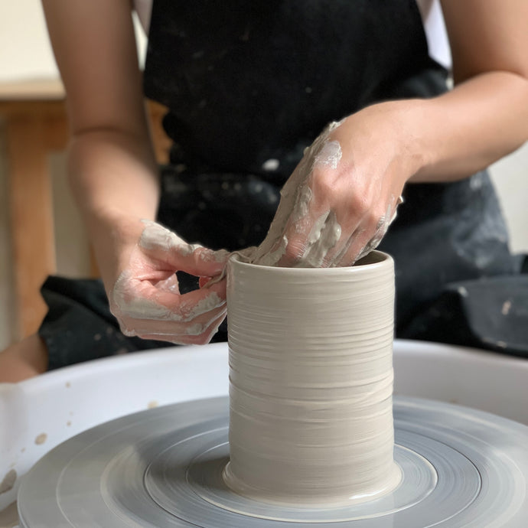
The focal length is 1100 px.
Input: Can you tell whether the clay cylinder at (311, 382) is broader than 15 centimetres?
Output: no
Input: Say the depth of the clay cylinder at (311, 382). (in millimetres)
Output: 718 millimetres
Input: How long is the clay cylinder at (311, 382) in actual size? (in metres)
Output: 0.155 metres
